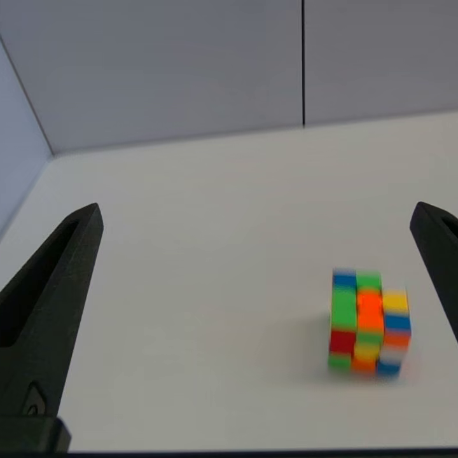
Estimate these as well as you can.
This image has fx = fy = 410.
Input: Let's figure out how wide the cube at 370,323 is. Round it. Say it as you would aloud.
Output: five centimetres
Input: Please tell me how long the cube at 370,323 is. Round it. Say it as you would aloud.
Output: eight centimetres
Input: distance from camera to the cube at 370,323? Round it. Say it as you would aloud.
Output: twenty-nine centimetres
